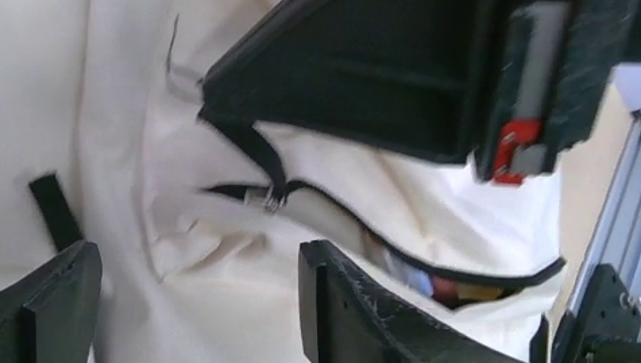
- Let me know the depth of the zipper at pixel <412, 261>. (in centimeters)
= 26.1
- Which of the spot at <190, 242> or the spot at <425, 29> is the shorter distance from the camera?
= spot at <425, 29>
- Let me know the depth of the spot at <578, 323>. (in centimeters)
= 50.2
- depth from camera for the spot at <293, 329>
(in centimeters)
= 24.6
- When you look at this picture and think about how far things are from the camera, which would you say is nearer, the spot at <614, 285> or the spot at <594, 64>?
= spot at <594, 64>
- Is the gap between the camera and the spot at <217, 70> smaller than 24 cm? Reply YES or NO.
= YES
